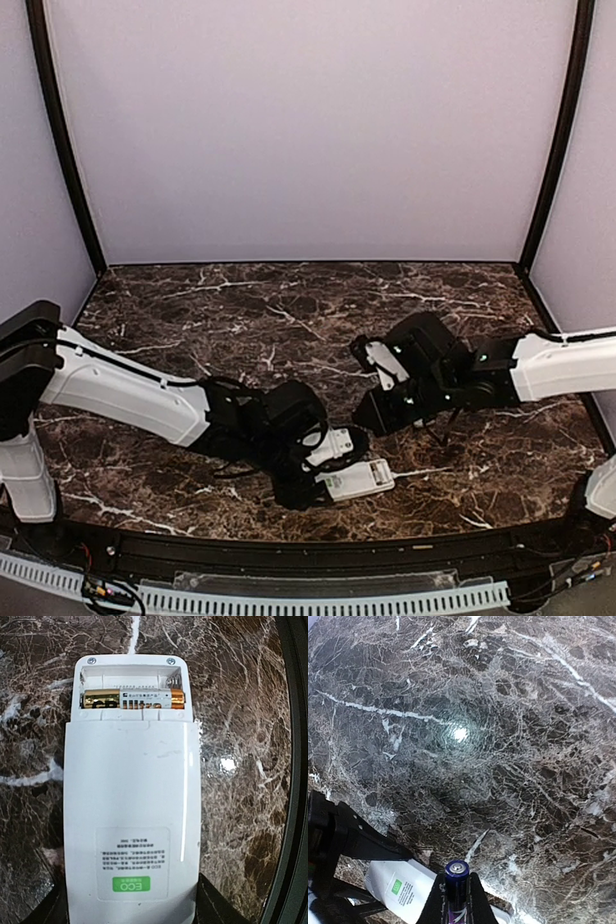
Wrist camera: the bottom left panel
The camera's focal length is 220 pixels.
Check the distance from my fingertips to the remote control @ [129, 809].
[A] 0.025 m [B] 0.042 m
B

